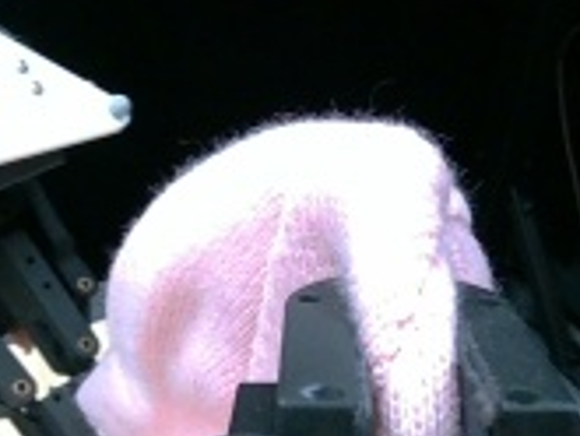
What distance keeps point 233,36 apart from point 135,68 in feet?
0.52

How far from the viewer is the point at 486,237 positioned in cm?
160.2

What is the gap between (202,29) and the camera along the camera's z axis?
1.13 m

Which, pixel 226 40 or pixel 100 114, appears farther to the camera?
pixel 226 40

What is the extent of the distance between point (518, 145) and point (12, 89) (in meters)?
1.39

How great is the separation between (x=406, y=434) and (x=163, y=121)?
1123mm

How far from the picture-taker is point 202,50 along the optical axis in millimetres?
1150

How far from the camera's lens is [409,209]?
4.21 inches

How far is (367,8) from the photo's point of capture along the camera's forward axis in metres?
1.26

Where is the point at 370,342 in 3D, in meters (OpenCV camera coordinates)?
(0.010, 0.015, 0.090)

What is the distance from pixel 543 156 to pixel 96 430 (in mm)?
1437

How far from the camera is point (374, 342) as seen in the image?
8.9 centimetres

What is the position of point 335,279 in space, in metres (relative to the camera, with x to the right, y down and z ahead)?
(0.007, 0.009, 0.111)

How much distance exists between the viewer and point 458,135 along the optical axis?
1.52 meters

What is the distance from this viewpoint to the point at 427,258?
0.320ft

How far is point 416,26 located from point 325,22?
187mm

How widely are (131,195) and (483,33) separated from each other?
2.306 feet

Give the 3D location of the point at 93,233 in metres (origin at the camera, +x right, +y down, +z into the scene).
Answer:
(-0.308, 0.027, 1.217)

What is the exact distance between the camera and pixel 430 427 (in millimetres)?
84
